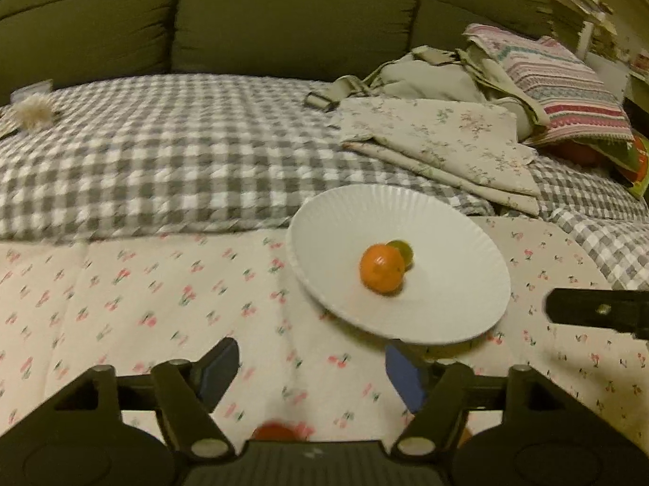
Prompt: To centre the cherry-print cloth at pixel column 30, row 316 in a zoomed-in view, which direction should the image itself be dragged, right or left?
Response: right

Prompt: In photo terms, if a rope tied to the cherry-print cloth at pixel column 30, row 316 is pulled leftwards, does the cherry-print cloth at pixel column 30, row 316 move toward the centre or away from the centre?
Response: away from the centre

